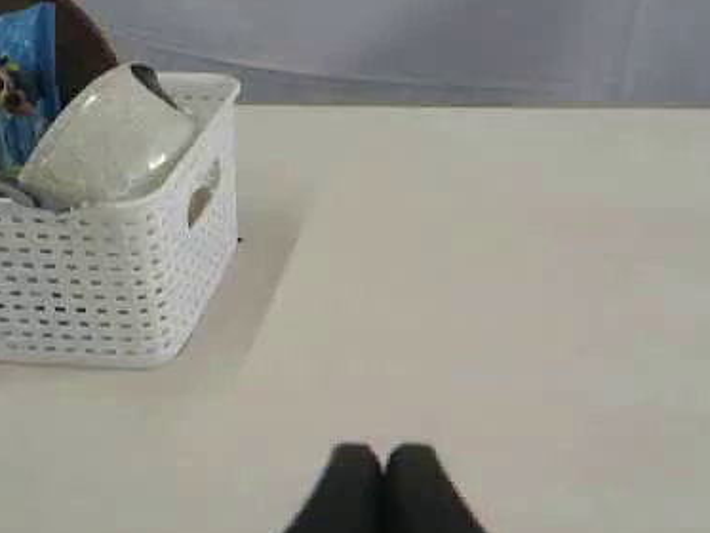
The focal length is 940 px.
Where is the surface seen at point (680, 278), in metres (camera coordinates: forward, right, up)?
(0.478, 0.166, -0.006)

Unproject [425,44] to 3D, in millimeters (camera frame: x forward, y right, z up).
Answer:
(1006, 75, 237)

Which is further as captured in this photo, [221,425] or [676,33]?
[676,33]

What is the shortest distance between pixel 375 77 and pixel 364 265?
0.58 meters

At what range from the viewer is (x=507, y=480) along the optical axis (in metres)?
0.36

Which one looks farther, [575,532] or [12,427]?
[12,427]

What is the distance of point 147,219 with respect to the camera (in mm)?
394

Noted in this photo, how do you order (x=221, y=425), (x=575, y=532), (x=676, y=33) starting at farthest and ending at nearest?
1. (x=676, y=33)
2. (x=221, y=425)
3. (x=575, y=532)

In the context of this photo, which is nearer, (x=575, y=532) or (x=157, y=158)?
(x=575, y=532)

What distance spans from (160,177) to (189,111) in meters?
0.08

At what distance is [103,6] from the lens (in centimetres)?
104.9

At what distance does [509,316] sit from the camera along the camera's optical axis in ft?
1.49

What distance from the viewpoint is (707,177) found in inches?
22.37

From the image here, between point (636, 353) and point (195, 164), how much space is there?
0.22 meters

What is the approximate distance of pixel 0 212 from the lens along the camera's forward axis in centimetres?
39.6

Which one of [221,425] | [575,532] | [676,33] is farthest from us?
[676,33]

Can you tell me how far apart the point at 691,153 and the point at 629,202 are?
8.3 centimetres

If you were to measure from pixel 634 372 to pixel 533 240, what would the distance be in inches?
4.64

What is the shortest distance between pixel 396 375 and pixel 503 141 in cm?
25.7

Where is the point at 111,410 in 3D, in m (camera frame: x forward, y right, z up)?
(0.410, -0.106, -0.063)

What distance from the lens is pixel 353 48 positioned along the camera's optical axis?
102.4cm

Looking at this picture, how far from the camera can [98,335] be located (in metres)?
0.43

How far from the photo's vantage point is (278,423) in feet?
1.30
